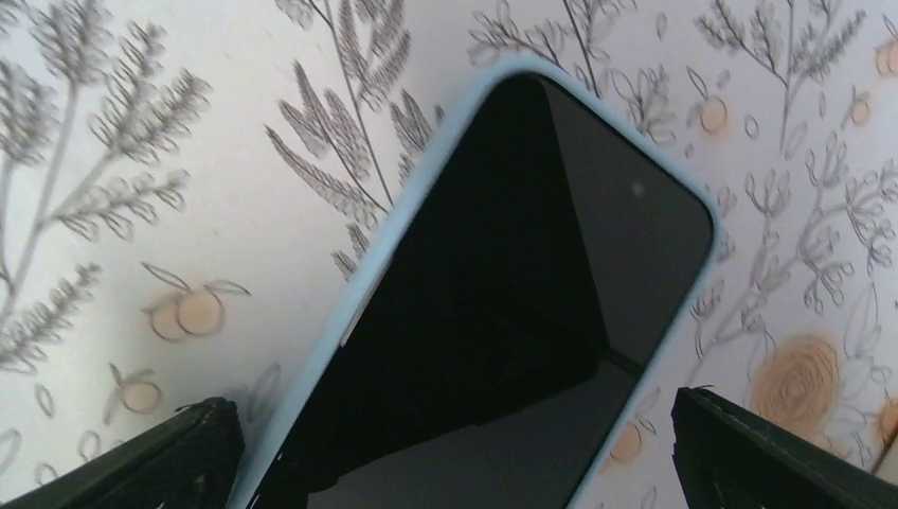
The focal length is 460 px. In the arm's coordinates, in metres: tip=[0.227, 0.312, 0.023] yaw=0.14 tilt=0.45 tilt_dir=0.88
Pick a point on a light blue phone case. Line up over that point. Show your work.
Light blue phone case: at (509, 66)
Where the gripper would land: (446, 400)
Offset right in the picture ≈ 0.018 m
Offset up in the picture ≈ 0.075 m
Picture right, in the arm's axes = (cos(yaw), sin(yaw)) = (cos(0.14), sin(0.14)) = (0.990, 0.140)
Picture up, in the arm's axes = (-sin(yaw), cos(yaw)) = (-0.140, 0.990)
Move = offset right · picture right + offset up · picture up = 0.018 · (0.990, 0.140) + 0.075 · (-0.140, 0.990) = (0.007, 0.077) m
Goal = tip + move = (0.227, 0.312) + (0.007, 0.077) = (0.234, 0.389) m
Distance to move = √(0.007² + 0.077²) = 0.077 m
Lined up before moving (within 0.02 m)? 0.077 ≥ 0.02, so no
